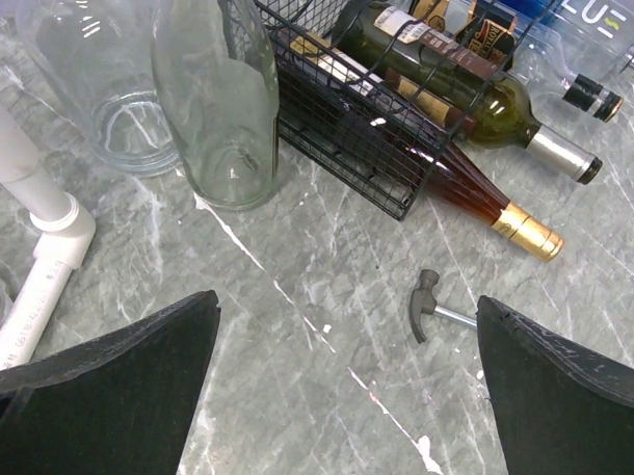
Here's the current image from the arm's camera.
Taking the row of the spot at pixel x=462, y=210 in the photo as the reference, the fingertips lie below it.
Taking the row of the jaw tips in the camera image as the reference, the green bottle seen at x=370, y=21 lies above it.
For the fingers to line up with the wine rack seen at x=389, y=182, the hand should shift 1.1 inches to the right.
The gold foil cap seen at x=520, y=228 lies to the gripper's right.
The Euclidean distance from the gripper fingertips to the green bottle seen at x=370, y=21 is 14.5 inches.
